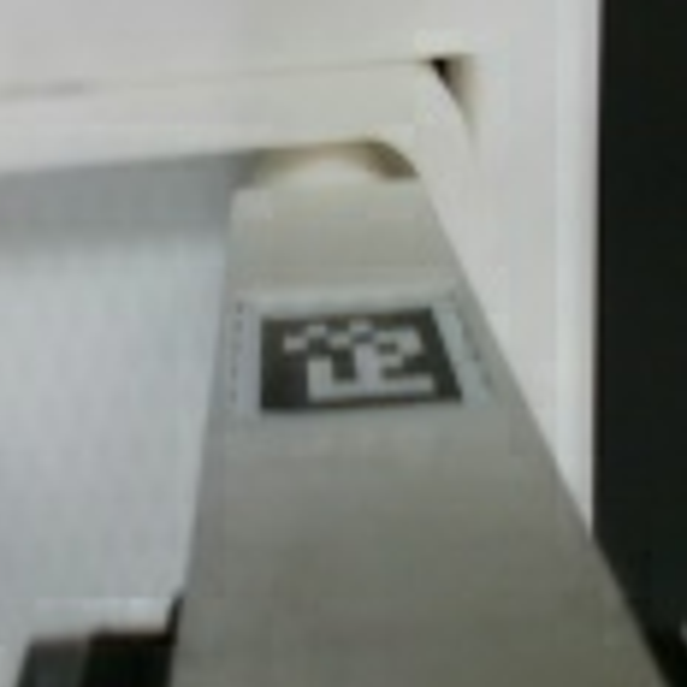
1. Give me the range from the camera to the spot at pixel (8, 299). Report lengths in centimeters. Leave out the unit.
18.0
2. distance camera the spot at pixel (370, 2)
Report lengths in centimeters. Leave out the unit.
14.9
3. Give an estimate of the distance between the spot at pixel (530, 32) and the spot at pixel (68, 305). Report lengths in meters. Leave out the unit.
0.092
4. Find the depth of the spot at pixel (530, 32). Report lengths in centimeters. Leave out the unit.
15.2
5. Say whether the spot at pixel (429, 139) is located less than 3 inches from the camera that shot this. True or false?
False
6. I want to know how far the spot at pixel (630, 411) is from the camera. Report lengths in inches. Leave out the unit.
7.7
